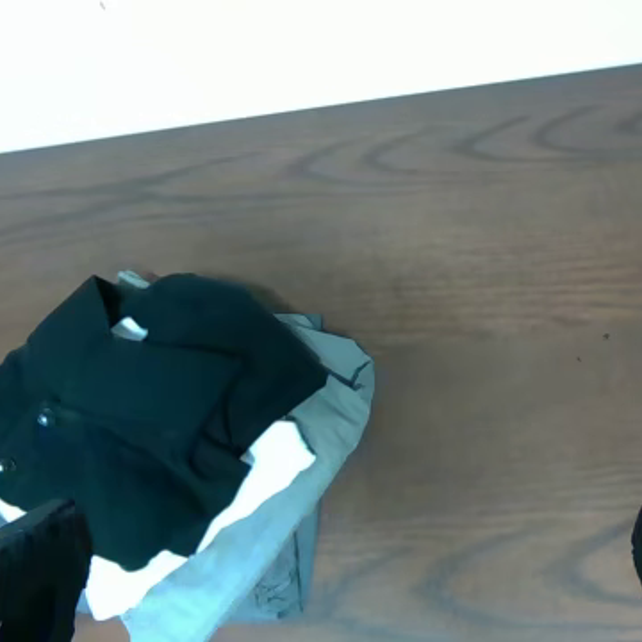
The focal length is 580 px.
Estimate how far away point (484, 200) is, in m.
0.650
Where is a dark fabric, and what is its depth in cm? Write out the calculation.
Pixel: (113, 421)
Edges: (36, 328), (238, 486)
Size in the image = √((238 − 36)² + (486 − 328)²) = 256 px
Actual size ≈ 19.4 cm
Depth = focal length × actual size / size in the image = 580 × 19.4 / 256 = 44.0 cm
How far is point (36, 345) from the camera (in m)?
0.424
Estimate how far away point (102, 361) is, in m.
0.410
